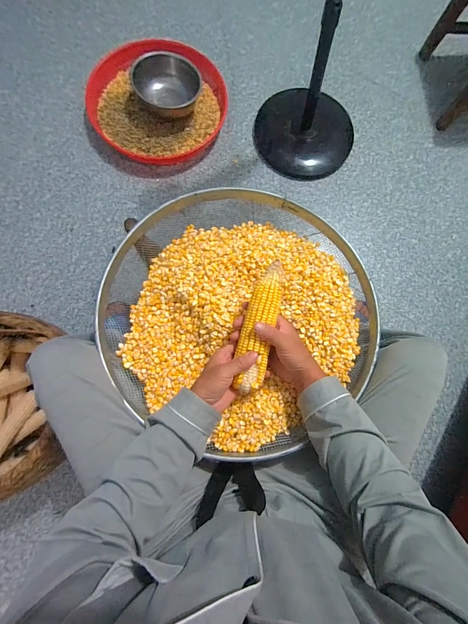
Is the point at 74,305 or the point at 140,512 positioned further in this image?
the point at 74,305

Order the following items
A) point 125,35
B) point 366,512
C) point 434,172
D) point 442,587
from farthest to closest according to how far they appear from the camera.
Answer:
point 125,35 → point 434,172 → point 366,512 → point 442,587

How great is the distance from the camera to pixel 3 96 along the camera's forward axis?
1.115 m

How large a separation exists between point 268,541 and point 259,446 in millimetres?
197

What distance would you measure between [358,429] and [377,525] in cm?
11.4

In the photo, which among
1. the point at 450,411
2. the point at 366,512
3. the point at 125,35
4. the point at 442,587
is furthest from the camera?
the point at 125,35

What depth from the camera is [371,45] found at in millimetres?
1181

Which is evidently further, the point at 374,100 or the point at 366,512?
the point at 374,100

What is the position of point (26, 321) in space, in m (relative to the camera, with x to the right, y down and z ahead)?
(-0.436, 0.024, 0.623)

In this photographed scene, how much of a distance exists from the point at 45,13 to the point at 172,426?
164.4 centimetres

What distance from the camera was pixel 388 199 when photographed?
1.036m

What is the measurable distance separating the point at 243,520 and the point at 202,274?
39.9 cm

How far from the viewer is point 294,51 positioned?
3.841 feet

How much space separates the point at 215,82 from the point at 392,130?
670 millimetres

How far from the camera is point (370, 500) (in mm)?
343

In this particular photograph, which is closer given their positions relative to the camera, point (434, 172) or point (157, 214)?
point (157, 214)

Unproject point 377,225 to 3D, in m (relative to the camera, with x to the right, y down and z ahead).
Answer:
(0.510, -0.300, 1.012)

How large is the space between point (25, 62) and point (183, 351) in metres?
1.348

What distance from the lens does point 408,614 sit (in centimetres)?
21.9

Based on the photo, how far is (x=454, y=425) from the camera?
854 mm

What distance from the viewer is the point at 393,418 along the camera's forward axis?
0.418 m

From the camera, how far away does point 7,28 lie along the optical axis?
1.195 metres

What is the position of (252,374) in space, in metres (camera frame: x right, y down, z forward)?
(0.030, 0.102, 0.448)
